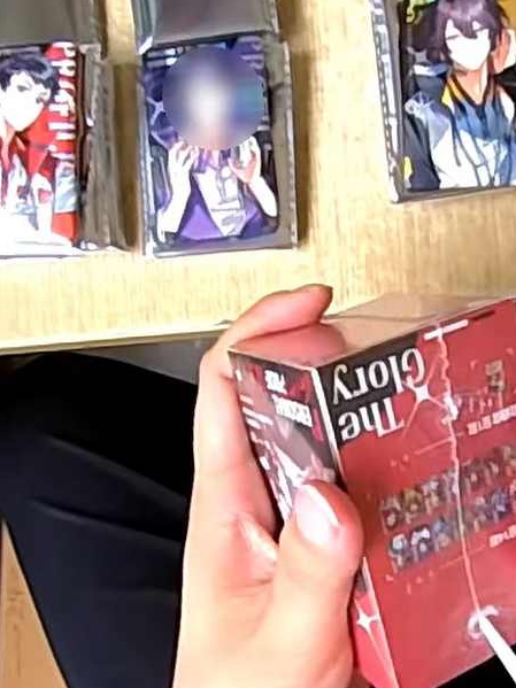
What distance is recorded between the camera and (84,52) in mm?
358

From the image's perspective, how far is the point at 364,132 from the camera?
0.37 metres

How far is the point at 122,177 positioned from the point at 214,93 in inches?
2.23

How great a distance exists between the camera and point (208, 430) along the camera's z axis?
0.872 feet

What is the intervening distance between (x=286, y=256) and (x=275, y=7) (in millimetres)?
109

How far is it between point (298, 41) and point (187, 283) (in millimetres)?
121

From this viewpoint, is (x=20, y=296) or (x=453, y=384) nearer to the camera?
(x=453, y=384)

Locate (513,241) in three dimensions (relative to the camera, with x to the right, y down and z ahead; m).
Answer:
(0.111, -0.044, 0.351)

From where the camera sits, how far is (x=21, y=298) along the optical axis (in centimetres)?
37.8

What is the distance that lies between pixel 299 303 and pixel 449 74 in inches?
5.46

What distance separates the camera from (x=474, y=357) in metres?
0.22

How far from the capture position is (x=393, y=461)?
212 millimetres

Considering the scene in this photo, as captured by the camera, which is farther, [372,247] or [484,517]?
[372,247]

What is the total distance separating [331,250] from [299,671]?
0.624 feet

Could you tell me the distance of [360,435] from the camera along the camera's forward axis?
0.21m

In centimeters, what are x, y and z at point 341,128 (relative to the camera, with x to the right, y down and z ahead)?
(3.8, -9.6, 36.8)

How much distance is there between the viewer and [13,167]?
35.8 cm

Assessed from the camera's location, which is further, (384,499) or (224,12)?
(224,12)

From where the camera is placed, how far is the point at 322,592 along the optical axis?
0.21 m

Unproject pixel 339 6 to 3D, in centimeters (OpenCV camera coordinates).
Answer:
(3.8, -15.3, 37.5)

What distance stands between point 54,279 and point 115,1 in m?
0.13
